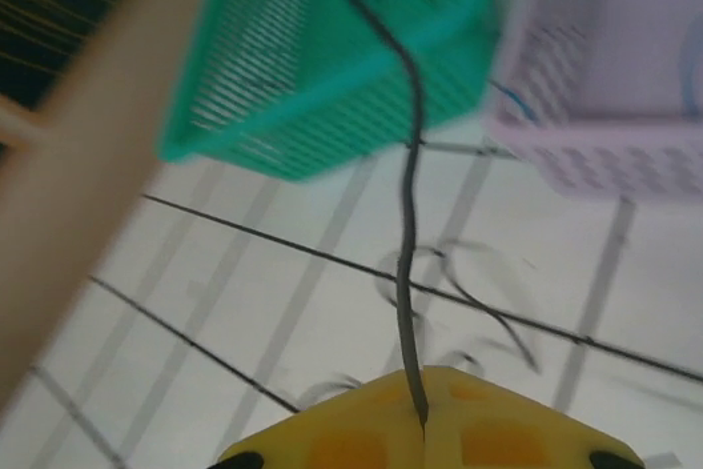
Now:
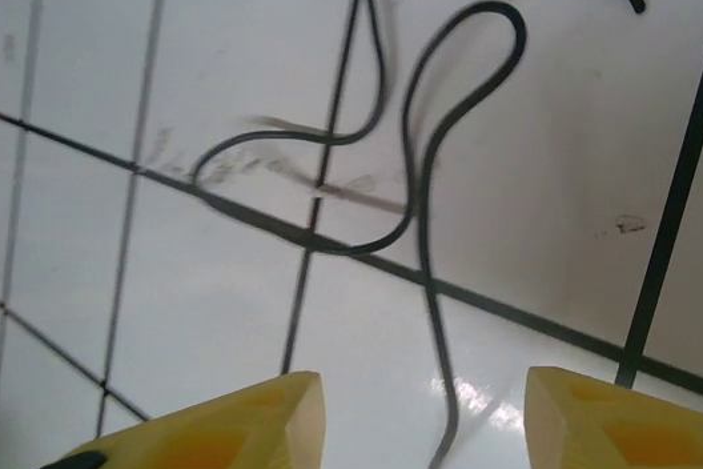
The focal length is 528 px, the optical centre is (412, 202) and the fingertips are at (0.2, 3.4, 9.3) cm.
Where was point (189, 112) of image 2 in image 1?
[305, 362]
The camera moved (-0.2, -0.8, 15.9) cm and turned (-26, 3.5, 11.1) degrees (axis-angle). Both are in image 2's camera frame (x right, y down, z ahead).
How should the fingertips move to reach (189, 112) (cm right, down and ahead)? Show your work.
Same point in image 1: (305, 362)
Lens distortion: small
Corrected for the turn = (305, 362) rotated by (26, -3.5, -11.1) degrees = (285, 139)
Shift in x = 285 - 189 = 96 px
Pixels from centre = 285 - 412 = -127 px
Depth = (focal length * move right - pixels from centre * move ahead) / shift = (528 * (-0.2) - (-127) * 15.9) / 96 = (-105.6 - (-2019.3)) / 96 = 1913.7 / 96 = 19.9 cm
Right of the camera = (x - centre x) * depth / focal length = (189 - 412) * 19.9 / 528 = -8.4 cm
Down from the camera = (y - centre y) * depth / focal length = (112 - 202) * 19.9 / 528 = -3.4 cm
Offset = (right, down, depth) - fingertips = (-8.4, -3.4, 19.9) - (0.2, 3.4, 9.3) = (-8.6, -6.8, 10.6) cm
If I closed now, would that point be between the fingertips? no
